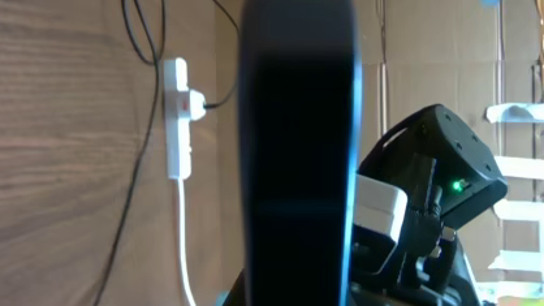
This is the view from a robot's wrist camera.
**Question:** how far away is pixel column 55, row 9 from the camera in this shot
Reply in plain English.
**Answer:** Estimated at 41.9 centimetres.

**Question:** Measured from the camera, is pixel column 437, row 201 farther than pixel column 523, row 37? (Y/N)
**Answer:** N.

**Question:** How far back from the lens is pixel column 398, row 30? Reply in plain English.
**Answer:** Roughly 107.6 centimetres.

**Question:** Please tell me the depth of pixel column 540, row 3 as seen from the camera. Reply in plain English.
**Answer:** Roughly 103.7 centimetres from the viewpoint.

